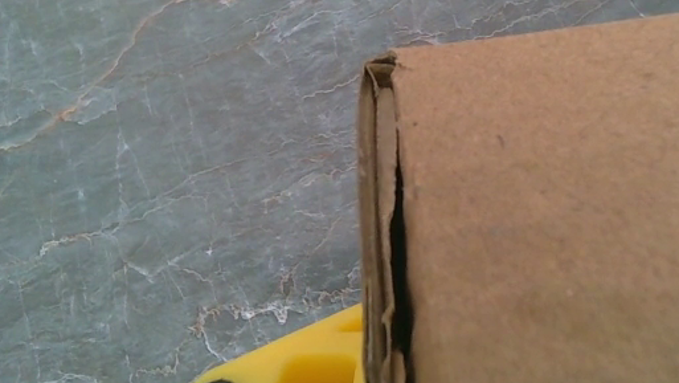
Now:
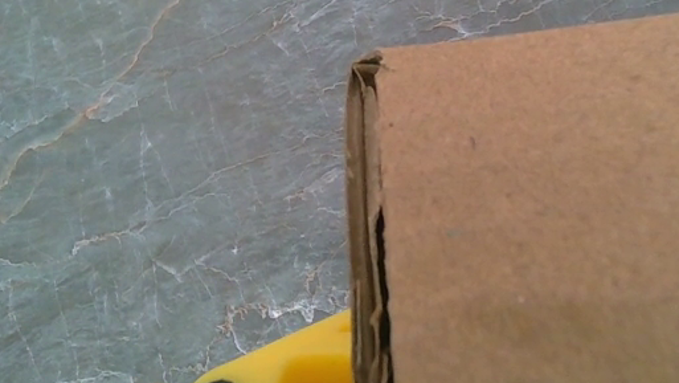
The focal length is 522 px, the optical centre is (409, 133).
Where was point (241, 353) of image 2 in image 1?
[213, 353]
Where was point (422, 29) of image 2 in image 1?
[400, 43]
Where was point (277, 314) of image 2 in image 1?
[250, 315]
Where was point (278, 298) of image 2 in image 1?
[251, 299]
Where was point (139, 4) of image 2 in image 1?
[122, 12]
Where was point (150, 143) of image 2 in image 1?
[127, 146]
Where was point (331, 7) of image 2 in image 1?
[313, 20]
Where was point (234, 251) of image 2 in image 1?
[209, 252]
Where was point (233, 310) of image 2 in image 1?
[205, 311]
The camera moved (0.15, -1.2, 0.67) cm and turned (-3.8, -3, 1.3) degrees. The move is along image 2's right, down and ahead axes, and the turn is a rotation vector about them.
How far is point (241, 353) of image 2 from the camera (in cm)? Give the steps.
Match in image 1: (213, 353)
Lens distortion: small
Corrected for the turn = (213, 353) rotated by (3.8, 3, -1.3) degrees = (252, 314)
Shift in y = 314 - 353 = -39 px
Pixels from centre = 314 - 133 = 181 px
Depth = (focal length * move down - pixels from centre * move ahead) / shift = (522 * (-1.2) - 181 * 0.67) / (-39) = (-626.4 - 121.27) / (-39) = -747.67 / (-39) = 19.2 cm
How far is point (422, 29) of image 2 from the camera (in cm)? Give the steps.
Match in image 1: (400, 43)
Lens distortion: small
Corrected for the turn = (400, 43) rotated by (3.8, 3, -1.3) degrees = (425, 7)
Shift in y = 7 - 29 = -22 px
Pixels from centre = 7 - 133 = -126 px
Depth = (focal length * move down - pixels from centre * move ahead) / shift = (522 * (-1.2) - (-126) * 0.67) / (-22) = (-626.4 - (-84.42)) / (-22) = -541.98 / (-22) = 24.6 cm
